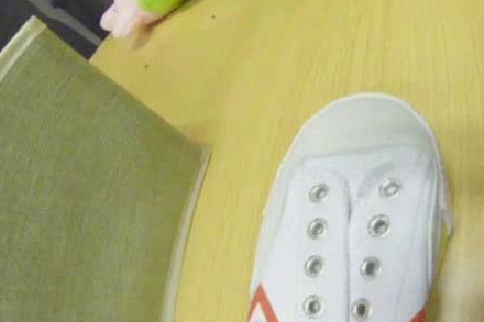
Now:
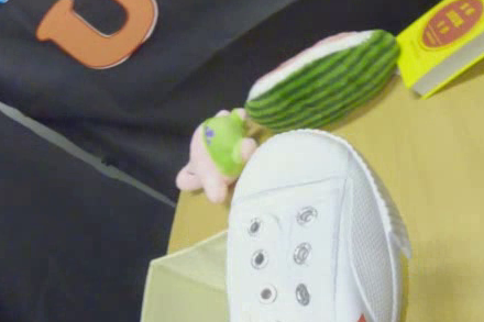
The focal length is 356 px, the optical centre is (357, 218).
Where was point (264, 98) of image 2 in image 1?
out of view
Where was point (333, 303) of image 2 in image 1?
moved
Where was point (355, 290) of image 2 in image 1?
moved
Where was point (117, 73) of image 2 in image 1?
out of view
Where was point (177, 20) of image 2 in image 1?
out of view
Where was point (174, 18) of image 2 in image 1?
out of view
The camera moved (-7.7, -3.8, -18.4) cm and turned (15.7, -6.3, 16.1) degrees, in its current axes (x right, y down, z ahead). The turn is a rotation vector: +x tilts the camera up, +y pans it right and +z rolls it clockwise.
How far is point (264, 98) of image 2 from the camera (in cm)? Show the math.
In image 1: out of view, so can't triangulate
Depth by eye ≈ 54.5 cm
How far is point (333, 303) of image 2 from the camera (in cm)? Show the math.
In image 1: it moved, so can't triangulate
Depth by eye ≈ 13.1 cm
